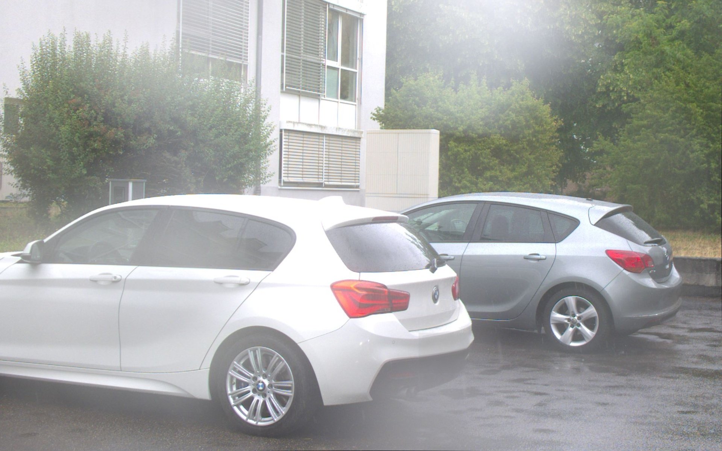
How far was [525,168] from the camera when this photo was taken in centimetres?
2782

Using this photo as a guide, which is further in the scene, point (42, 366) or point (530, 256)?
point (530, 256)

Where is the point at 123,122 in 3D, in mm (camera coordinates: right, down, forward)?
(-2818, -1171, 15424)

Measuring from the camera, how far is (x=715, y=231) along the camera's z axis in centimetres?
2542

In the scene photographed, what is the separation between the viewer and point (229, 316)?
780 cm

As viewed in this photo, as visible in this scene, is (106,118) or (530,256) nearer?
(530,256)

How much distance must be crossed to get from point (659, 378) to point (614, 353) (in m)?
2.59

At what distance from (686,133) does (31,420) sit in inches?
754

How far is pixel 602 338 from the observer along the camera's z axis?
39.5ft

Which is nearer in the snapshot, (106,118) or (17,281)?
(17,281)

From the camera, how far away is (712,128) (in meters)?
24.8

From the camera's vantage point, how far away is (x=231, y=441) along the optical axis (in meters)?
7.71

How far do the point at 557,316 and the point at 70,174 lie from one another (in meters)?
6.23

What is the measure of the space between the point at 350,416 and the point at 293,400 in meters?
0.65

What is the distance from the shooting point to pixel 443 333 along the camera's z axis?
317 inches

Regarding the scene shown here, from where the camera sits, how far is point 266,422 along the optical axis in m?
7.70

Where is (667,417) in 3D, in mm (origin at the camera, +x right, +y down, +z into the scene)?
(2139, 1353, 8929)

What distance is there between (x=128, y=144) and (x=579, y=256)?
19.9 feet

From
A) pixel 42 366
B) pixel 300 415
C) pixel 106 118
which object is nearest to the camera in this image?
pixel 300 415

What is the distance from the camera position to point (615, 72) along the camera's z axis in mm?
41764

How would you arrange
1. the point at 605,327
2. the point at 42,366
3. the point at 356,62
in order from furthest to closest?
the point at 356,62 > the point at 605,327 > the point at 42,366

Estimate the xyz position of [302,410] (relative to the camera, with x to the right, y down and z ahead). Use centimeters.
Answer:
(-33, 112, 763)

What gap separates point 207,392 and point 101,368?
2.69ft
